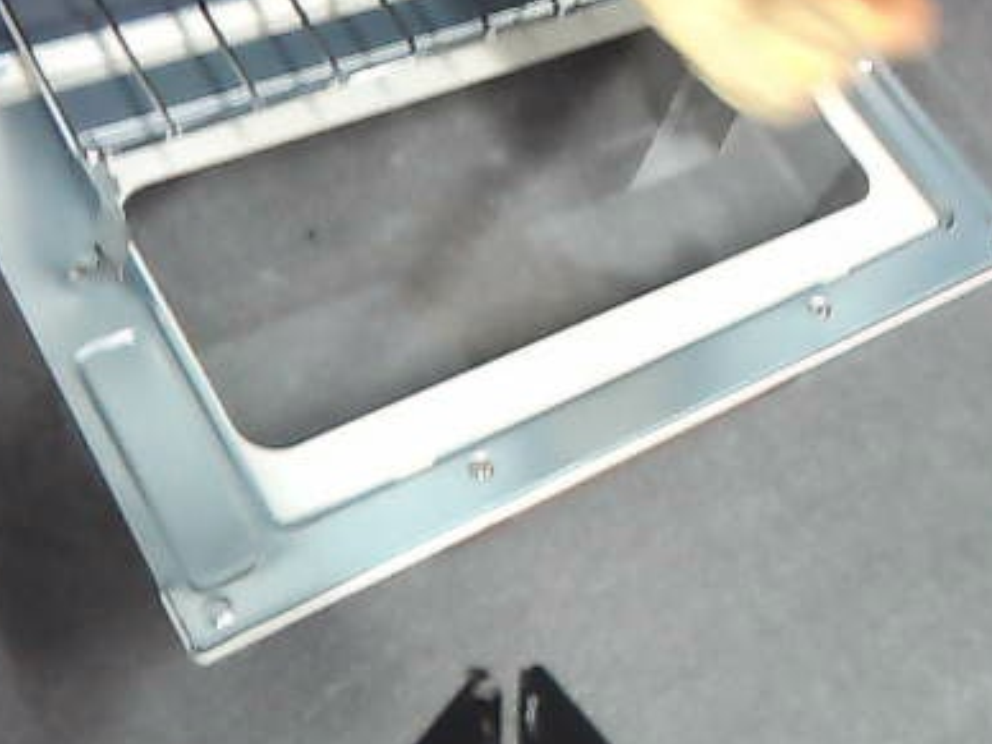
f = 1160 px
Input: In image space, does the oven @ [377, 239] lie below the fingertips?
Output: No.
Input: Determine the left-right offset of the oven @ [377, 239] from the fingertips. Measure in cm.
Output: Left by 4.4 centimeters.
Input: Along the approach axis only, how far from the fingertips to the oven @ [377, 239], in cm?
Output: ~25.6 centimeters.
